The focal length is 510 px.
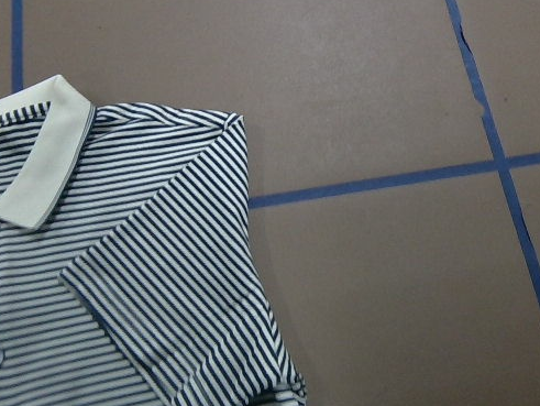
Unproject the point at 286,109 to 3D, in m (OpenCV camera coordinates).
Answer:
(0.014, -0.081, 0.437)

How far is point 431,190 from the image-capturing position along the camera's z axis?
0.412 m

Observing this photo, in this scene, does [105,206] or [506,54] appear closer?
[105,206]

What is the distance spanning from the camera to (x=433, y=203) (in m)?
0.409

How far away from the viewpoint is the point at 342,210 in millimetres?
408

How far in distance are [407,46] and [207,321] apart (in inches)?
11.62

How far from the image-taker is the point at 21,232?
404 millimetres

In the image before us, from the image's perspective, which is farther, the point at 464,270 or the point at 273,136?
the point at 273,136

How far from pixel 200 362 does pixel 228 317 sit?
0.037m

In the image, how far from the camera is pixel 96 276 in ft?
1.273

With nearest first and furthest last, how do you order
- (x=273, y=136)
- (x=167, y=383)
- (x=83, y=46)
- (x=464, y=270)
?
1. (x=167, y=383)
2. (x=464, y=270)
3. (x=273, y=136)
4. (x=83, y=46)

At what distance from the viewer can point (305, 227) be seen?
0.405 m

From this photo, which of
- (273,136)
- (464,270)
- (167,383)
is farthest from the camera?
(273,136)

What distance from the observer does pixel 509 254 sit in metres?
0.395

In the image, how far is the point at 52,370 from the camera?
37.0 centimetres

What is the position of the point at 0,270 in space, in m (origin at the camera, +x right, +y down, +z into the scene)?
(-0.205, 0.051, 0.393)

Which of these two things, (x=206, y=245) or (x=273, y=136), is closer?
(x=206, y=245)

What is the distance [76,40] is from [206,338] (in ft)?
0.955

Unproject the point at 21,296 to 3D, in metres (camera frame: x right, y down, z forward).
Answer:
(-0.186, 0.070, 0.387)

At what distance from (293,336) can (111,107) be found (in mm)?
241

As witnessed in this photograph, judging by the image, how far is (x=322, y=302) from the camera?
387mm

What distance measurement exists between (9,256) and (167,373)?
0.153 metres

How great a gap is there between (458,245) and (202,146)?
0.722 feet
